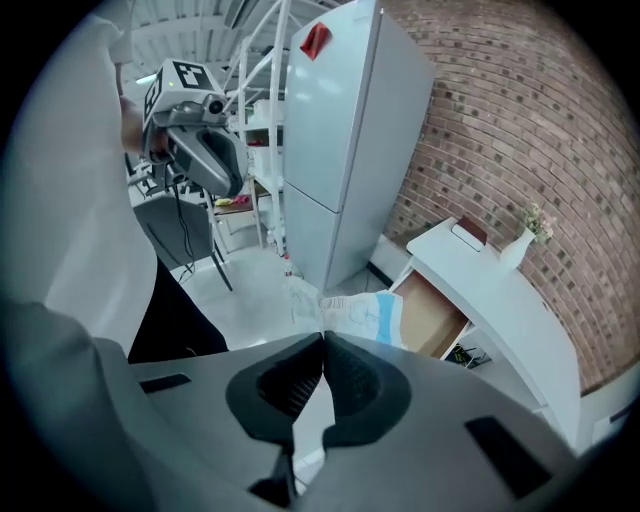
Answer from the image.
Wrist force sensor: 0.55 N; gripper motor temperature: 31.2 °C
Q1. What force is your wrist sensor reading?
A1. My wrist force sensor reads 0.55 N.

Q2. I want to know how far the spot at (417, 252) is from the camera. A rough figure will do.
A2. About 45 cm.

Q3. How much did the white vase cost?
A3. Can't tell from a photo

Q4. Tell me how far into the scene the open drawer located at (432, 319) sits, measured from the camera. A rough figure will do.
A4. About 53 cm.

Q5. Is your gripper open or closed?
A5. Closed, with fingertips together

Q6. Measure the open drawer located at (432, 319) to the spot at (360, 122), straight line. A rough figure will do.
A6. About 84 cm.

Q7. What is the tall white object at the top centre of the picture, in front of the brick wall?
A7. It is a refrigerator with two doors.

